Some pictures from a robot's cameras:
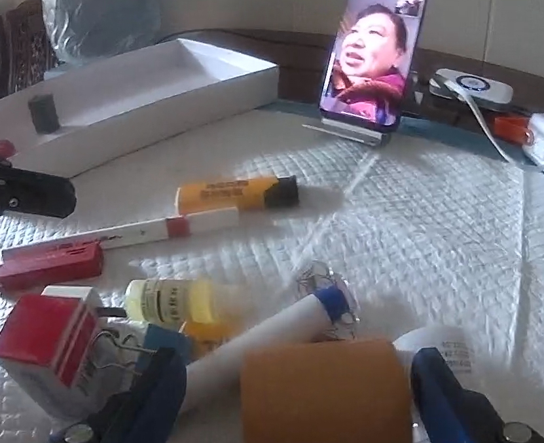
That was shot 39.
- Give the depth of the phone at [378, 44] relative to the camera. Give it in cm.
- 30.5 cm
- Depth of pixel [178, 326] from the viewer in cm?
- 17.5 cm
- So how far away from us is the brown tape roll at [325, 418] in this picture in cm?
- 9.7 cm
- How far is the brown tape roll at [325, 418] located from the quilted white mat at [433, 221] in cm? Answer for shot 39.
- 17.3 cm
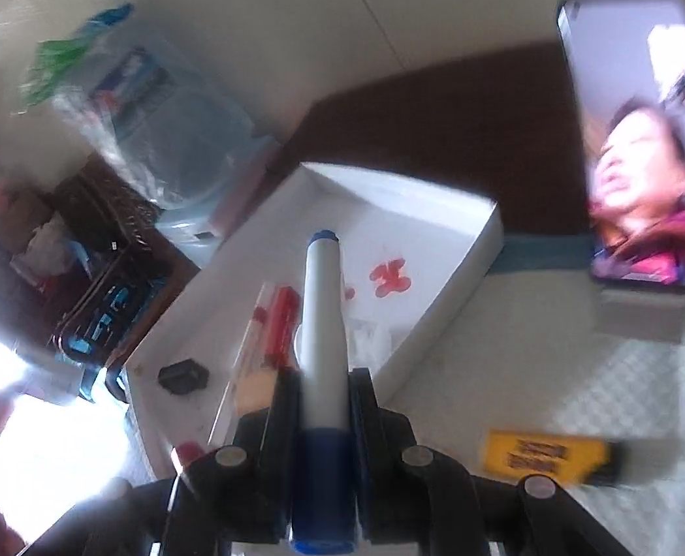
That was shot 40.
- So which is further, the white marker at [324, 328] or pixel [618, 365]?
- Pixel [618, 365]
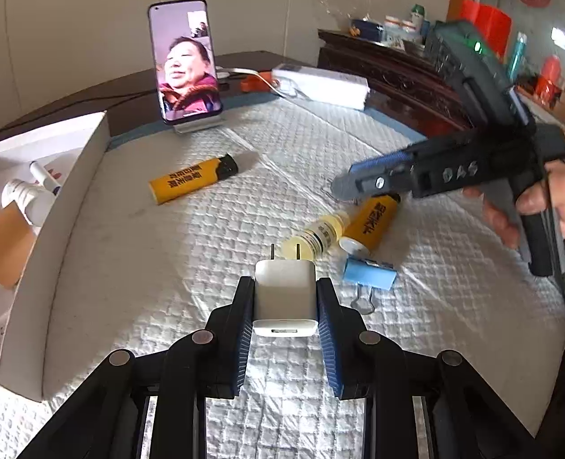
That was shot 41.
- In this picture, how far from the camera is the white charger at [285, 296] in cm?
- 11.3 cm
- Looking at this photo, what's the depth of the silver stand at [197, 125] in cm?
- 28.9 cm
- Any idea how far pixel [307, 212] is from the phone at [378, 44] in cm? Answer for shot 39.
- 16.5 cm
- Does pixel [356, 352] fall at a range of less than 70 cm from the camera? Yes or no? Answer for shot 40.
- Yes
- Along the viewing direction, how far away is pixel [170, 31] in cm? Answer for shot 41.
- 23.9 cm
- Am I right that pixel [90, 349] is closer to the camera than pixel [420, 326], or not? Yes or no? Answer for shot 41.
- Yes
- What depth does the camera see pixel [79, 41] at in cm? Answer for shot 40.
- 49.5 cm
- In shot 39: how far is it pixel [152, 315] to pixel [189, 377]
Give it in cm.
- 4.6 cm
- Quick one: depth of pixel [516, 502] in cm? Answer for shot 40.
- 6.5 cm
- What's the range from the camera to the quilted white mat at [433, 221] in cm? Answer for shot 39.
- 23.7 cm
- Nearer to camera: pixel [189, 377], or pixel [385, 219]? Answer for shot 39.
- Pixel [189, 377]
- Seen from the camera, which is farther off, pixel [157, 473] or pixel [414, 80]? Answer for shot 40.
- Pixel [414, 80]
